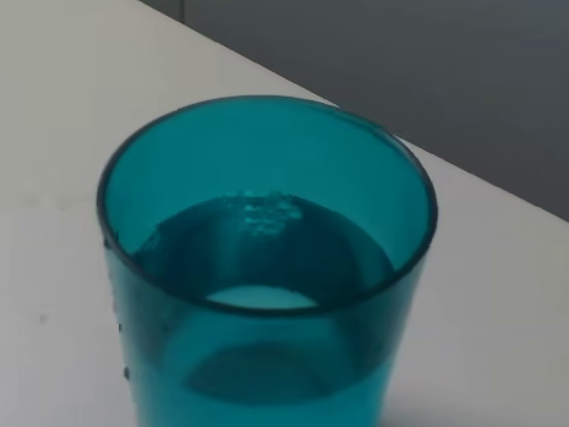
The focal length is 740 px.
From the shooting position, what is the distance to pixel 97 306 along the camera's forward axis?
0.890 ft

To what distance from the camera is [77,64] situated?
0.376 metres

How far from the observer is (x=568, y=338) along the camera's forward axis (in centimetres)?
27.7

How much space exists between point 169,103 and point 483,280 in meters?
0.168

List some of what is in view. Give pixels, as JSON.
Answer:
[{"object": "teal cup", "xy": [266, 299]}]

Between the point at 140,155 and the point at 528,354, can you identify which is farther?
the point at 528,354

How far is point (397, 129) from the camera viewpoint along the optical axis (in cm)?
49.5

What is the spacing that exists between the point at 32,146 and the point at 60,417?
0.138m

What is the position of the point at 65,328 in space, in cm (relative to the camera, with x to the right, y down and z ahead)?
(-7.8, 4.1, 26.3)

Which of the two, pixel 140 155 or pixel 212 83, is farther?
pixel 212 83

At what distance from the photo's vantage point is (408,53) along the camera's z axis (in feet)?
1.498

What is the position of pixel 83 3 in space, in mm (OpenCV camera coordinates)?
(-112, -117, 416)

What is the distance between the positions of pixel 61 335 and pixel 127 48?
181 millimetres

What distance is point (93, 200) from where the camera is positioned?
0.310m

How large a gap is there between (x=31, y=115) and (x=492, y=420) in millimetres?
239

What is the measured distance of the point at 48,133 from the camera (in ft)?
1.106

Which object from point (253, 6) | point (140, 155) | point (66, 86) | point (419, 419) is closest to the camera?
point (140, 155)

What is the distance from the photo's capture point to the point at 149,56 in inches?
15.13
